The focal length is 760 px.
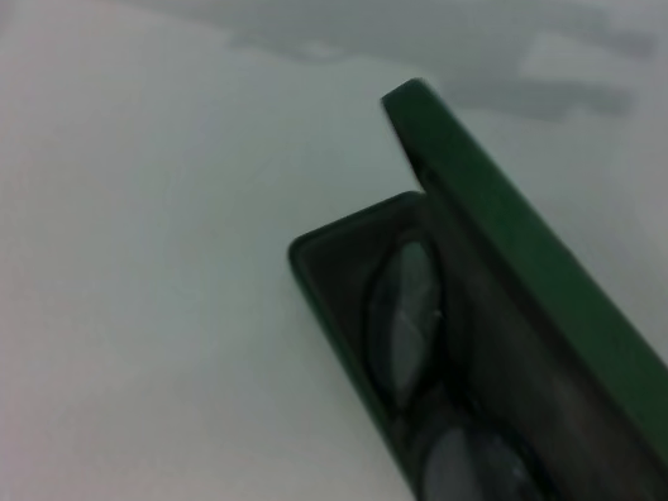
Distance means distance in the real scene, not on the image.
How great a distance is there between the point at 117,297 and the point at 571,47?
248 millimetres

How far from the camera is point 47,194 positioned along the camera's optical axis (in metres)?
0.344

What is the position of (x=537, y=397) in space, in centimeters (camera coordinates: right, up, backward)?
(7.3, -5.3, -27.3)

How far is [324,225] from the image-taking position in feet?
1.064

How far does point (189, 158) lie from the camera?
1.150 ft

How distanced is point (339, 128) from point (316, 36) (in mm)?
65

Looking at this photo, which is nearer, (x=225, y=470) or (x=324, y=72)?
(x=225, y=470)

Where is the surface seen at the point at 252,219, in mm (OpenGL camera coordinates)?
(-35, 13, -329)

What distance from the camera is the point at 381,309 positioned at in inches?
11.59

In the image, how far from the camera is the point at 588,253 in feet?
1.022

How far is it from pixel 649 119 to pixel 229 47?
0.677 ft

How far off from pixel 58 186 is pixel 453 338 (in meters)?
0.186

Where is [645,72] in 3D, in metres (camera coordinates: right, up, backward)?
(0.151, 0.086, -0.370)

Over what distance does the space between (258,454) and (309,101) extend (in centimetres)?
17.1

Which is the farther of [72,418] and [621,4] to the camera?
[621,4]

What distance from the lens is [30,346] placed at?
0.302 metres

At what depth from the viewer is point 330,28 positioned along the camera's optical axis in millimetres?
396

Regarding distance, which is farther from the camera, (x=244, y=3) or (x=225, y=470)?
(x=244, y=3)

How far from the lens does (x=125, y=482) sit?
273 mm

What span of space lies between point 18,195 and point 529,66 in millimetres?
245

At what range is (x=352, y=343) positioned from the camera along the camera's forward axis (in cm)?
29.1
